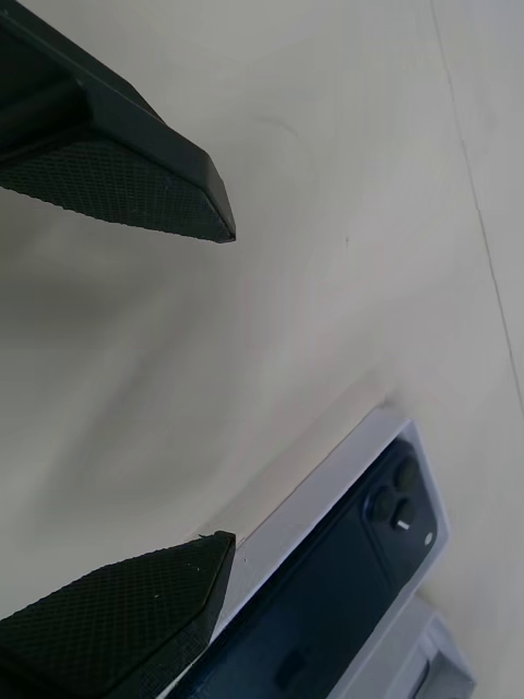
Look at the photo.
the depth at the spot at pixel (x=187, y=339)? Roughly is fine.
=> 14 centimetres from the camera.
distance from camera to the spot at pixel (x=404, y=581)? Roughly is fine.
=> The spot at pixel (x=404, y=581) sits about 21 centimetres away.
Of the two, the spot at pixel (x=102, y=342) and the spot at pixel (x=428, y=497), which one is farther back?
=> The spot at pixel (x=428, y=497) is the more distant one.
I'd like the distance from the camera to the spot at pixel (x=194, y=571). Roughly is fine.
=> The spot at pixel (x=194, y=571) sits about 9 centimetres away.
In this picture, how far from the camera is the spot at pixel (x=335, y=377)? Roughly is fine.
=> Depth: 19 centimetres.
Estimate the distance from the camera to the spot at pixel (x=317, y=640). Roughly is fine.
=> Depth: 17 centimetres.
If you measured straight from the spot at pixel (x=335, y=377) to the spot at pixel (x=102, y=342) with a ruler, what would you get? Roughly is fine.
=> approx 10 centimetres
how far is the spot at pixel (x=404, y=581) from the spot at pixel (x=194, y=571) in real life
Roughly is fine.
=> 16 centimetres
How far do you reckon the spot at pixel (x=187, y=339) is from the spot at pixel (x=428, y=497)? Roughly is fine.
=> Approximately 15 centimetres.
